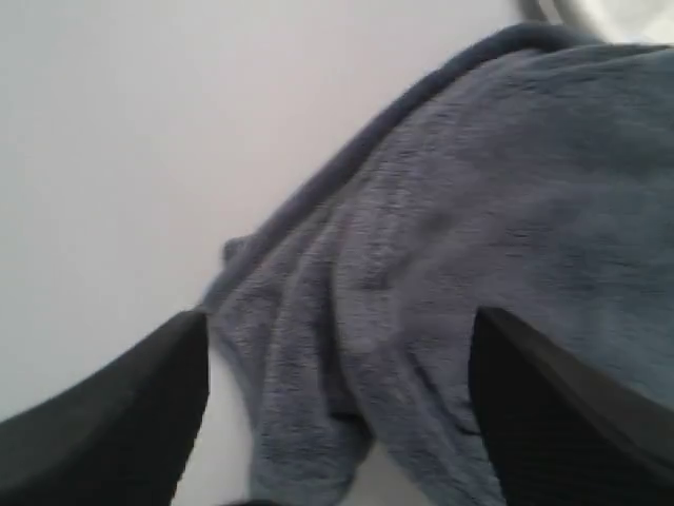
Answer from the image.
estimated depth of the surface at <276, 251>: 0.311 m
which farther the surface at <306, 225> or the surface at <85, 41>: The surface at <85, 41>
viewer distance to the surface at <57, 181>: 0.370 m
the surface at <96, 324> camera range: 0.371 m
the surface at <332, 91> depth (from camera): 0.312 m
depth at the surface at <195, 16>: 0.331 m
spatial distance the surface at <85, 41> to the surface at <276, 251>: 0.199 m
